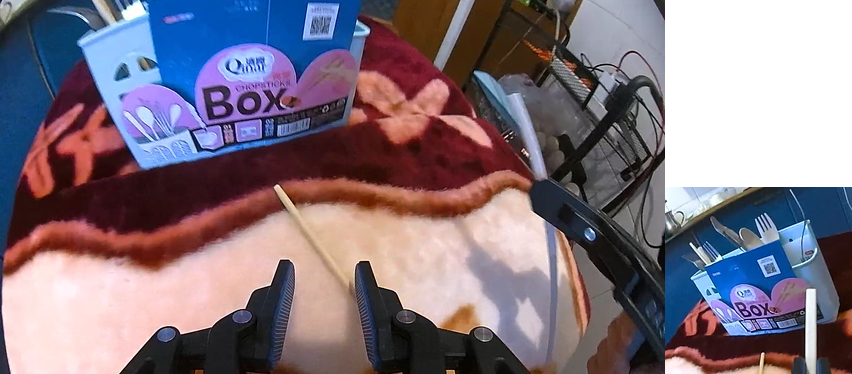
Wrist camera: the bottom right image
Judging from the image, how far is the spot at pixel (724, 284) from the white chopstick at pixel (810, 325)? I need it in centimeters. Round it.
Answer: 18
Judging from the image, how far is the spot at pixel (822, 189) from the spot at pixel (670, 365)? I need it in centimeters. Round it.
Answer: 113
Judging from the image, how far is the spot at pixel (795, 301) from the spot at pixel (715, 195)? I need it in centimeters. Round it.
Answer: 107
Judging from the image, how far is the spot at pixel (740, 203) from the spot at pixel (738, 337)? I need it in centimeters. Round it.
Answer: 71
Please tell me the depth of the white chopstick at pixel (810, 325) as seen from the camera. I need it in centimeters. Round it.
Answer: 13
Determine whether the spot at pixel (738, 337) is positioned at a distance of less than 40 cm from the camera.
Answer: yes
